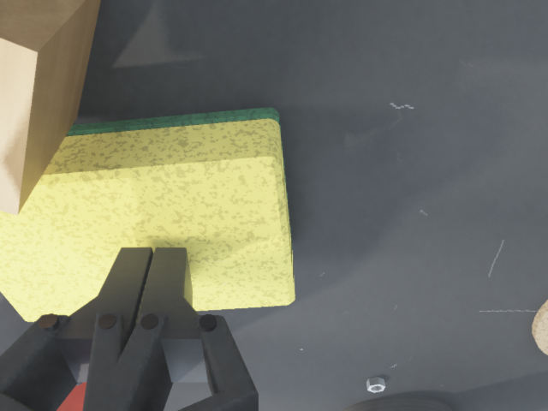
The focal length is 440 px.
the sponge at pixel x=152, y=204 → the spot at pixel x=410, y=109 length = 3.5 inches
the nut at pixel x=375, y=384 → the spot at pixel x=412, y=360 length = 1.1 inches
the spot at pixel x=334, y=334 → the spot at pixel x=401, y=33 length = 6.4 inches
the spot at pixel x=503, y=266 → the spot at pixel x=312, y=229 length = 3.6 inches
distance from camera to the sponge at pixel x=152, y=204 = 5.3 inches
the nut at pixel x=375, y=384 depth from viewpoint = 10.5 inches
